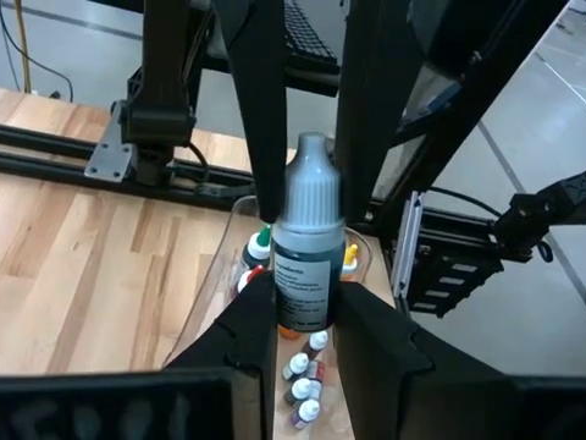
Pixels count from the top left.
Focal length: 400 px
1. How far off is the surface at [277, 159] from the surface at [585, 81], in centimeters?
535.1 centimeters
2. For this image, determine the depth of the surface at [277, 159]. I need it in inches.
3.2 inches
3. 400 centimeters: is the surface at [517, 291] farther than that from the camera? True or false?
false
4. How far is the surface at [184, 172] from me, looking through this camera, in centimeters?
58.1 centimeters
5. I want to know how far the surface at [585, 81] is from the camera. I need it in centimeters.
424.8 centimeters
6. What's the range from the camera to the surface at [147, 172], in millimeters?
529 millimeters
